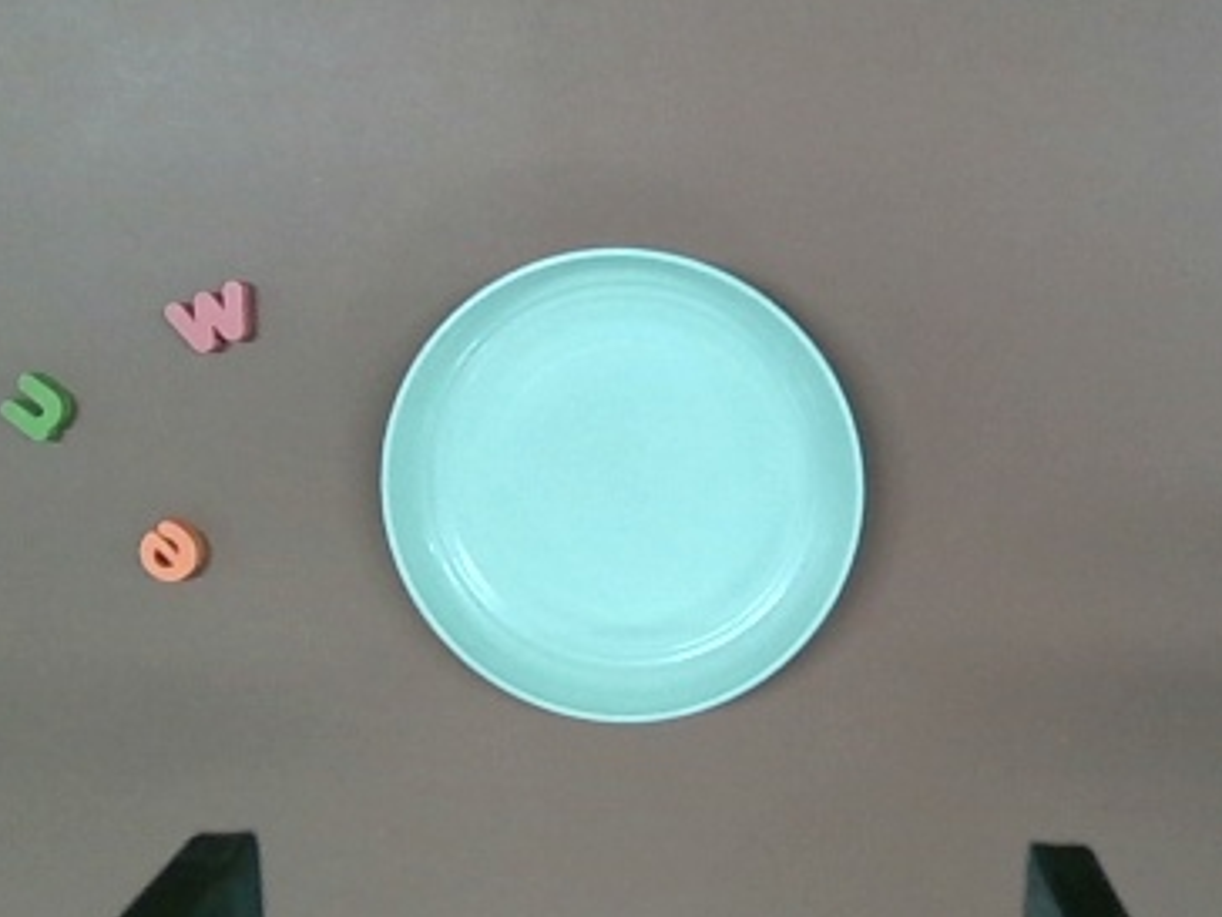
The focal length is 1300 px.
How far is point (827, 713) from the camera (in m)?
0.569
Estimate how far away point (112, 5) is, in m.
0.542
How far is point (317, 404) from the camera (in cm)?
56.1
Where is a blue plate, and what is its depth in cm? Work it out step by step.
Location: (622, 478)
Edge pixels: (384, 485), (861, 485)
Apparent size = 861 - 384 = 477 px
True size ~ 19.8 cm
Depth = focal length * true size / apparent size = 1300 * 19.8 / 477 = 54.0 cm
